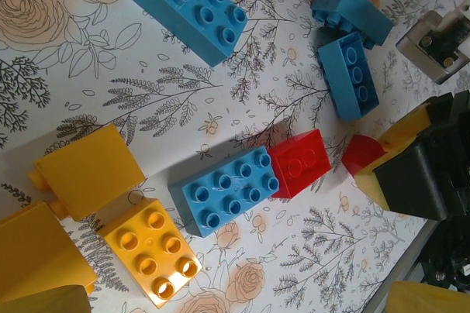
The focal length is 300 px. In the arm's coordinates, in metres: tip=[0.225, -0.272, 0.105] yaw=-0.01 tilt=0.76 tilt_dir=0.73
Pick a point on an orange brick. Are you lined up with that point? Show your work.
Orange brick: at (153, 251)
Going straight down, the gripper lands at: (157, 259)
Error right in the image: about -0.001 m
Error up in the image: about 0.005 m
Image right, in the arm's axes = (cos(yaw), sin(yaw)) = (cos(-0.01), sin(-0.01)) = (1.000, -0.010)
Image up, in the arm's axes = (-sin(yaw), cos(yaw)) = (0.010, 1.000)
Move = error right * image right + error up * image up = -0.001 * (1.000, -0.010) + 0.005 * (0.010, 1.000) = (-0.001, 0.005) m
New position = tip + move = (0.225, -0.272) + (-0.001, 0.005) = (0.224, -0.267) m
Length of the move = sqrt((-0.001)^2 + 0.005^2) = 0.005 m
Lined up (within 0.02 m)? 0.005 < 0.02, so yes
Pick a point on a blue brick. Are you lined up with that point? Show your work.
Blue brick: at (226, 190)
Going straight down, the gripper lands at: (157, 259)
Error right in the image: about 0.043 m
Error up in the image: about 0.035 m
Image right, in the arm's axes = (cos(yaw), sin(yaw)) = (cos(-0.01), sin(-0.01)) = (1.000, -0.010)
Image up, in the arm's axes = (-sin(yaw), cos(yaw)) = (0.010, 1.000)
Move = error right * image right + error up * image up = 0.043 * (1.000, -0.010) + 0.035 * (0.010, 1.000) = (0.043, 0.035) m
New position = tip + move = (0.225, -0.272) + (0.043, 0.035) = (0.268, -0.237) m
Length of the move = sqrt(0.043^2 + 0.035^2) = 0.055 m
Lined up (within 0.02 m)? 0.055 >= 0.02, so no
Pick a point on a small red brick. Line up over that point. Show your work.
Small red brick: at (300, 163)
Going straight down, the gripper lands at: (157, 259)
Error right in the image: about 0.100 m
Error up in the image: about 0.054 m
Image right, in the arm's axes = (cos(yaw), sin(yaw)) = (cos(-0.01), sin(-0.01)) = (1.000, -0.010)
Image up, in the arm's axes = (-sin(yaw), cos(yaw)) = (0.010, 1.000)
Move = error right * image right + error up * image up = 0.100 * (1.000, -0.010) + 0.054 * (0.010, 1.000) = (0.101, 0.053) m
New position = tip + move = (0.225, -0.272) + (0.101, 0.053) = (0.326, -0.219) m
Length of the move = sqrt(0.101^2 + 0.053^2) = 0.114 m
Lined up already (within 0.02 m)? 0.114 >= 0.02, so no
